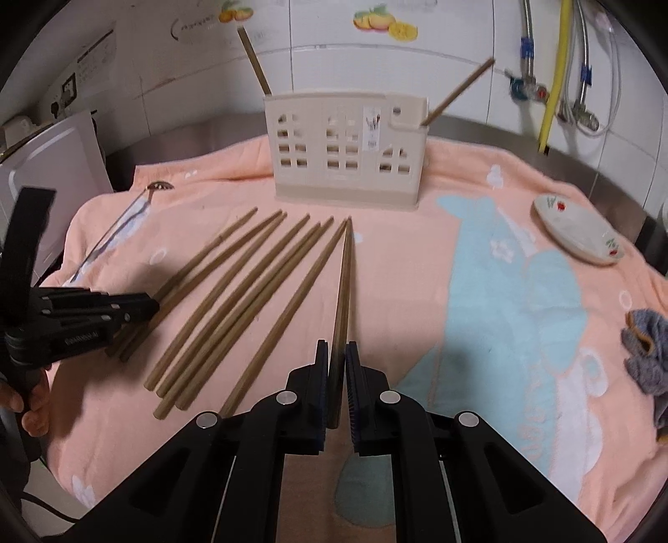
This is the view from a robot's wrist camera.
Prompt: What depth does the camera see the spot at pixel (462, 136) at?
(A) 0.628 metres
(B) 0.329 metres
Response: (B) 0.329 metres

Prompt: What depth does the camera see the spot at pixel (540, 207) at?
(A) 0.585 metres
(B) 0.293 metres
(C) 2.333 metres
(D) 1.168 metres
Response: (B) 0.293 metres

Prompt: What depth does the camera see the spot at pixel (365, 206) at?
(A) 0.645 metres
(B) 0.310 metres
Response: (B) 0.310 metres

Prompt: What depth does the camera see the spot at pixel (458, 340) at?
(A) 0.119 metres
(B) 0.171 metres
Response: (B) 0.171 metres

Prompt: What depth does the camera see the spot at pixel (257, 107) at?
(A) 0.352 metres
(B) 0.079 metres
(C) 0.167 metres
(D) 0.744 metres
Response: (A) 0.352 metres

